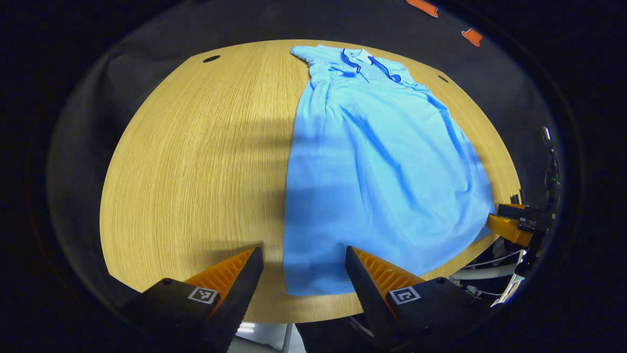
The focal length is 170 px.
Let me know the depth of pixel (230, 301).
Answer:
6.1cm
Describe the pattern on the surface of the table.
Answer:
Fine wood grain
What's the range from the camera to the wooden desk seen at (187, 163)?
Answer:
17.5cm
Say the depth of pixel (228, 202).
Answer:
16.2cm
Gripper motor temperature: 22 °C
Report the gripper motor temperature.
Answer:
22 °C
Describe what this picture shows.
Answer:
A light blue shirt with dark blue trim near its collar lies on a wooden table, with black and orange gripper fingers in the foreground.
What depth would a depth sensor at the camera report for pixel (355, 63)?
Answer:
28.8cm
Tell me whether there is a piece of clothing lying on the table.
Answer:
Yes, a piece of clothing is lying on the table.
